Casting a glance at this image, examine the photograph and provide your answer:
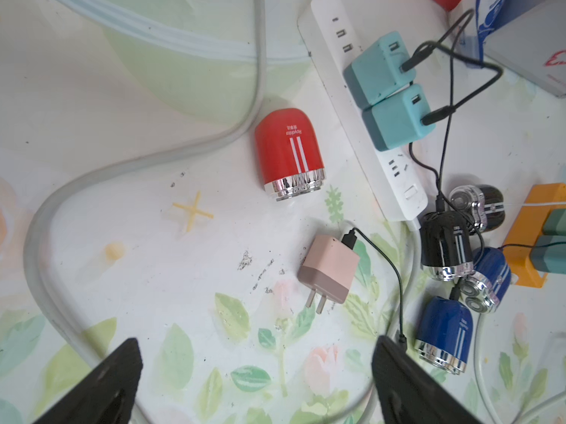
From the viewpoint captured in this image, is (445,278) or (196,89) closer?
(196,89)

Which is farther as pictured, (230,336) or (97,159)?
(230,336)

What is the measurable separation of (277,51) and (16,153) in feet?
0.730

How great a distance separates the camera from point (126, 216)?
0.588 ft

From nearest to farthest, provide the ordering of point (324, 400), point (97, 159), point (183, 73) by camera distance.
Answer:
point (97, 159) → point (183, 73) → point (324, 400)

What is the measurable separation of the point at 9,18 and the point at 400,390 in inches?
11.48

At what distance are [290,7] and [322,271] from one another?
24.2 centimetres

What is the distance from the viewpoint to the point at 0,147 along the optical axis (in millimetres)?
149

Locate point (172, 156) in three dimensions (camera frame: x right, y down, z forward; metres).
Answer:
(-0.088, -0.041, 0.195)

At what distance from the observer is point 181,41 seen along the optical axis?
20.4 cm

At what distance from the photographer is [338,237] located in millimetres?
264

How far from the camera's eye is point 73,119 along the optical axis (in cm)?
16.7

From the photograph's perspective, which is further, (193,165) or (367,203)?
(367,203)

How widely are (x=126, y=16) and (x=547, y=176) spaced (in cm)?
61.8

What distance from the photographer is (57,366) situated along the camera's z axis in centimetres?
15.7

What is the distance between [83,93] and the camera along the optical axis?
17.1 centimetres

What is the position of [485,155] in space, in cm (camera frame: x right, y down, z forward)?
(28.1, -7.4, 38.2)

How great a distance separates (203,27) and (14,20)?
0.428 feet

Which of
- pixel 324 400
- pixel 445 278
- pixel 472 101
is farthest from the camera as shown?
pixel 472 101

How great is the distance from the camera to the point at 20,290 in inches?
5.91

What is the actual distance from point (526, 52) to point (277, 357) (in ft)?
1.636

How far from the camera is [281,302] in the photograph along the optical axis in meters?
0.232

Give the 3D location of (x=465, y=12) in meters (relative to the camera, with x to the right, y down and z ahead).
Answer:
(0.215, -0.223, 0.321)
